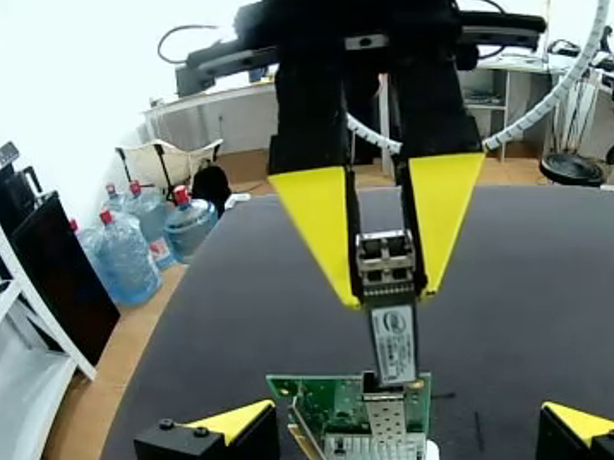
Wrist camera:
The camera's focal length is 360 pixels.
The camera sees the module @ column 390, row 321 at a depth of 114 millimeters.
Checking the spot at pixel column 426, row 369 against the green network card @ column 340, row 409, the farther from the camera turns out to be the spot at pixel column 426, row 369.
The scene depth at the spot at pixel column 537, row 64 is 1903 millimeters.
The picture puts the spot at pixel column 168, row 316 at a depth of 414 millimeters.
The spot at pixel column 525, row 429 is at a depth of 207 millimeters.
